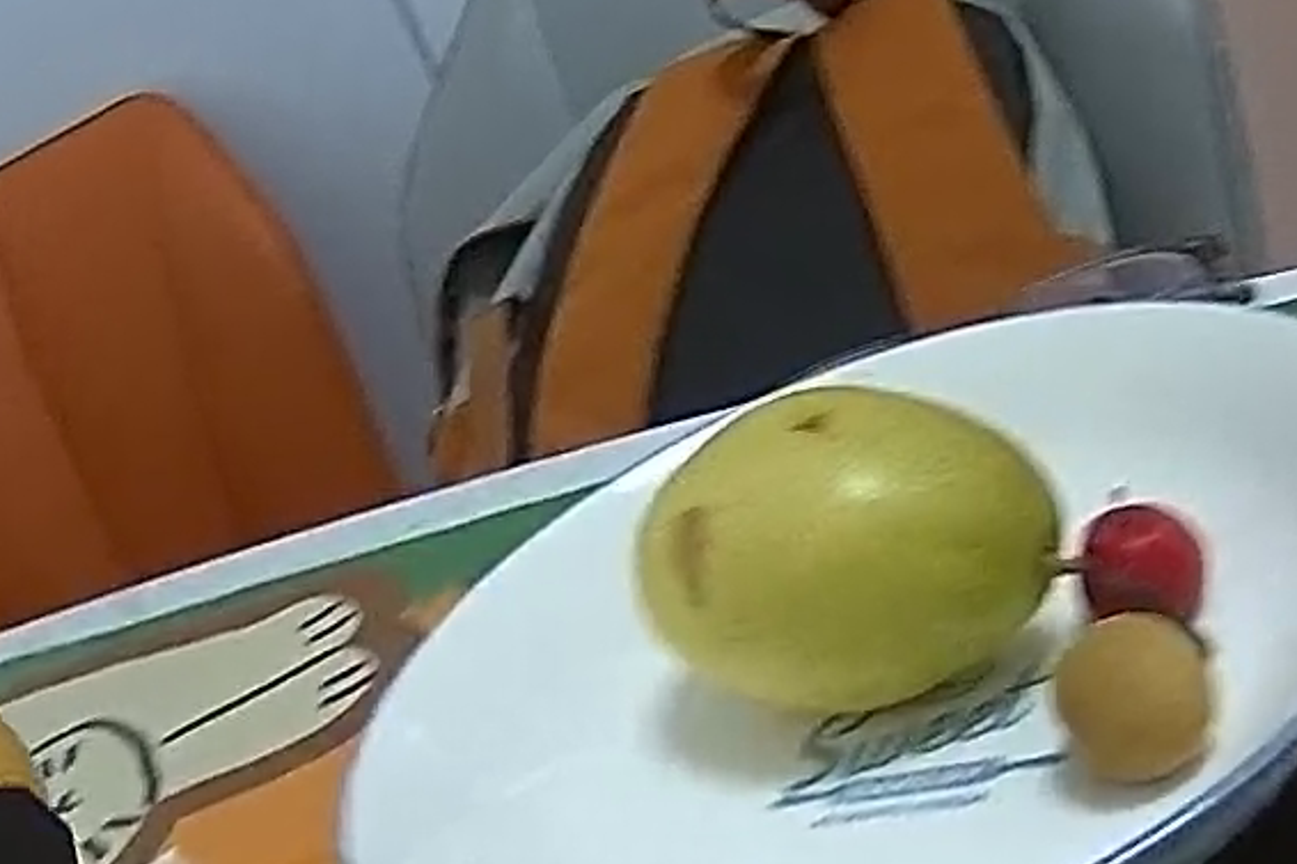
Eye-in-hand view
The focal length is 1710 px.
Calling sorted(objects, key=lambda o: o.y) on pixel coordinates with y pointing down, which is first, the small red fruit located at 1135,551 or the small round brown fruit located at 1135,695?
The small red fruit
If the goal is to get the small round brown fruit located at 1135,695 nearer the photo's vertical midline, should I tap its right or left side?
Right
